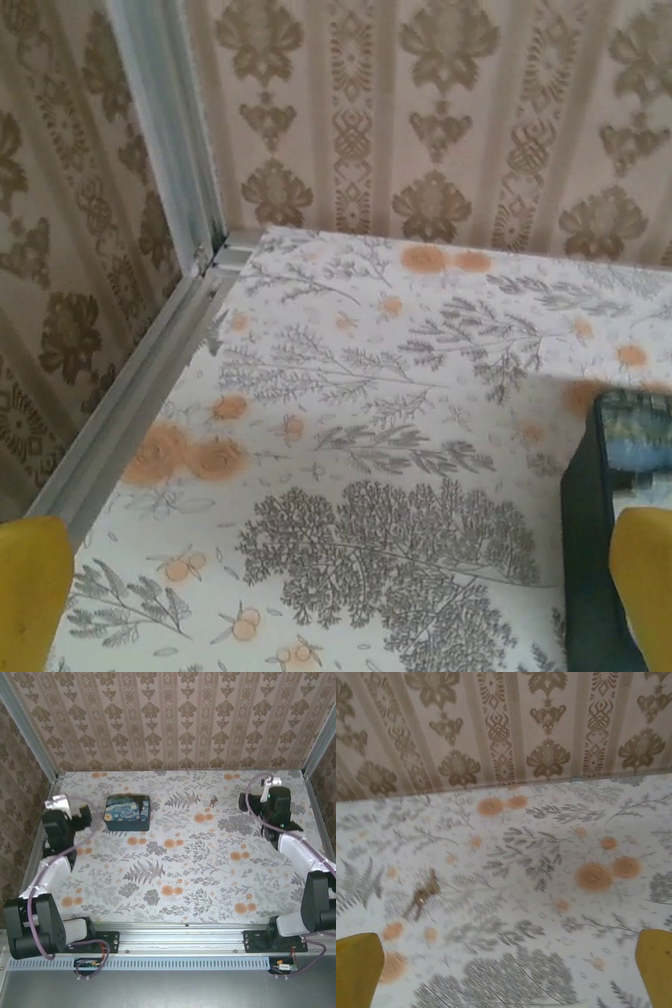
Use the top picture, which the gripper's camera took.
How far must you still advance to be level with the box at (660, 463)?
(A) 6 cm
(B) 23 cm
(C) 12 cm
(C) 12 cm
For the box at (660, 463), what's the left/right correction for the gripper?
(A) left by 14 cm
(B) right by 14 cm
(B) right by 14 cm
